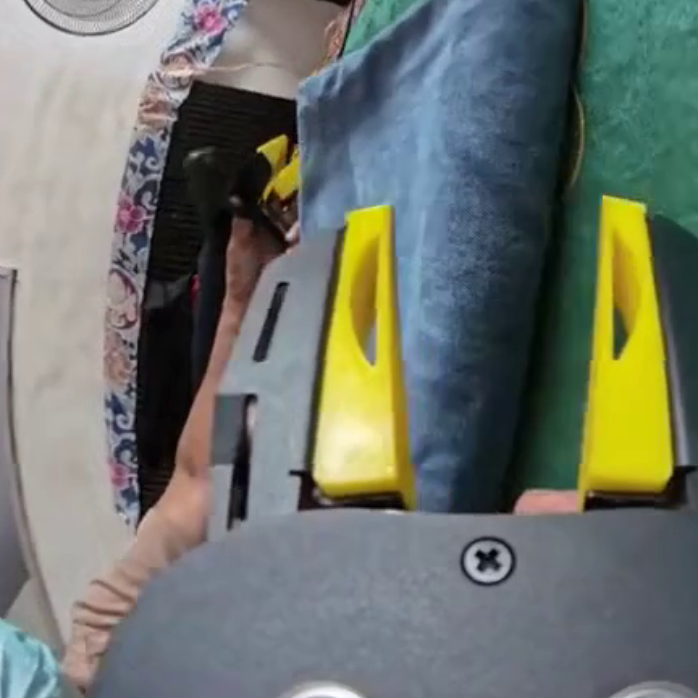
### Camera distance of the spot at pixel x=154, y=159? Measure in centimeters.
176 cm.

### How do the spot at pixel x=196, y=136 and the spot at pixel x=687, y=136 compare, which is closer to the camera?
The spot at pixel x=687, y=136.

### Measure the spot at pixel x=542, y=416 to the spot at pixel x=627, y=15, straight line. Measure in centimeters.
26 cm.

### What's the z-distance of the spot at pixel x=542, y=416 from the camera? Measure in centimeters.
28 cm.

